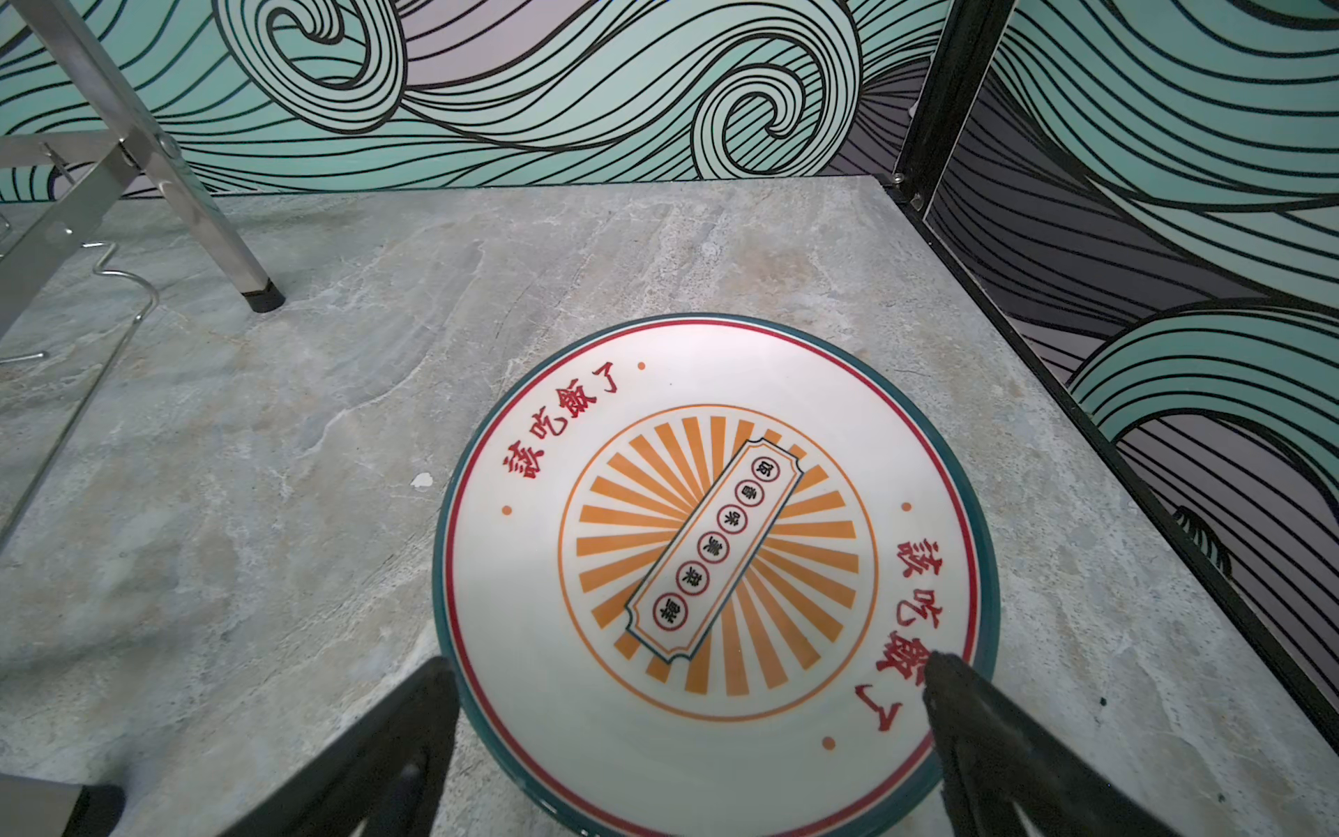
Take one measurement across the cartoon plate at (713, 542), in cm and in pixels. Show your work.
True span ≈ 19.0 cm
Edge pixels: (434, 574), (994, 574)
Span in pixels = 994 − 434 = 560 px
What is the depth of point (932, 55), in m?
0.38
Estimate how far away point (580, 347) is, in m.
0.22
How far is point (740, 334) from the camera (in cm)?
24.0
